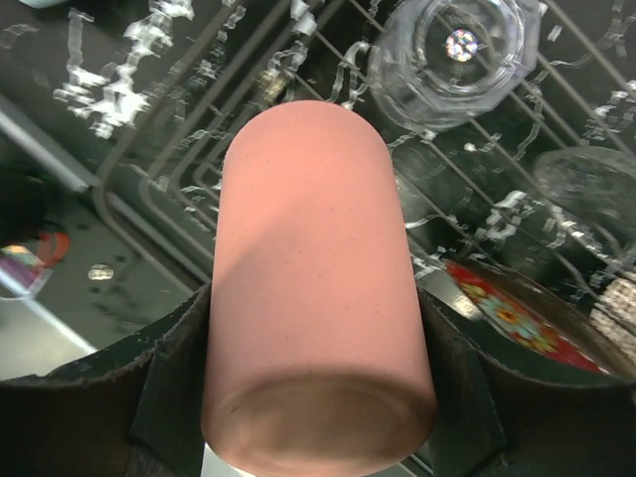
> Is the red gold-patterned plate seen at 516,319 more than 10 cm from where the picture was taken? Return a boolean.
true
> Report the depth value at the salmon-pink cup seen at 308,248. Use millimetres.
approximately 104 mm
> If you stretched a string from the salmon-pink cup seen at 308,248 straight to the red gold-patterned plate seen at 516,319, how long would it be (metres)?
approximately 0.263 m
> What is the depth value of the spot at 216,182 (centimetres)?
approximately 31.8 cm
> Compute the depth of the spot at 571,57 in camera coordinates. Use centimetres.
approximately 27.8 cm
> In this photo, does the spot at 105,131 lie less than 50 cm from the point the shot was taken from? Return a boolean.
true
